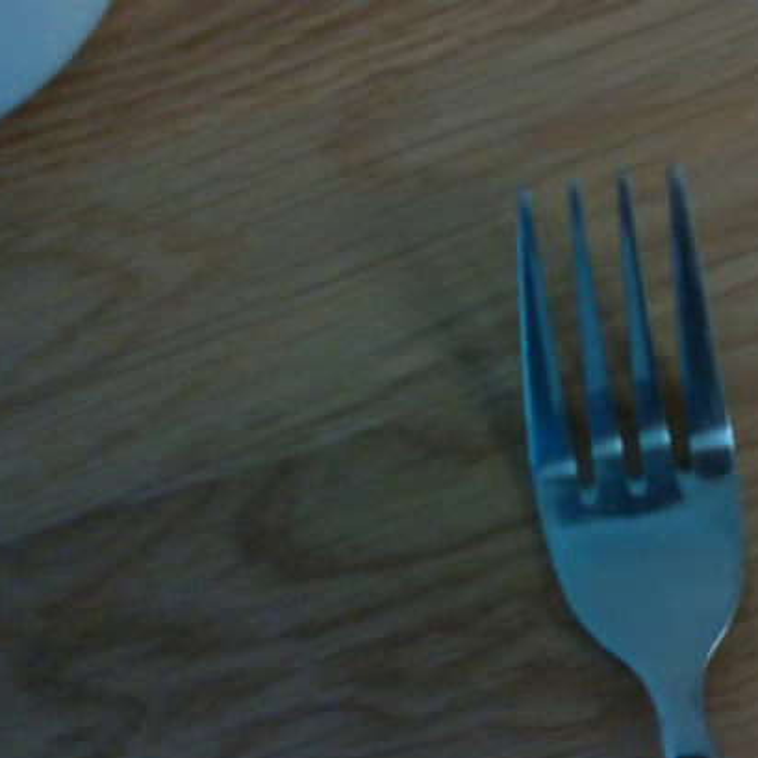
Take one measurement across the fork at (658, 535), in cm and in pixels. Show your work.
Actual span ≈ 2.7 cm
Edge pixels: (549, 549), (742, 526)
Span in pixels = √((742 − 549)² + (549 − 526)²) = 194 px
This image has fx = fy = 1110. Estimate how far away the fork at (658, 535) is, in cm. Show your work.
Distance = focal length × actual span ÷ span in pixels = 1110 × 2.7 ÷ 194 = 15.4 cm
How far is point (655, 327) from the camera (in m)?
0.162
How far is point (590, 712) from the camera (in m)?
0.153
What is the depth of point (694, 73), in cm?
16.9
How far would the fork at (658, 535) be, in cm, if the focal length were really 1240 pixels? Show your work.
Distance = focal length × actual span ÷ span in pixels = 1240 × 2.7 ÷ 194 = 17.3 cm
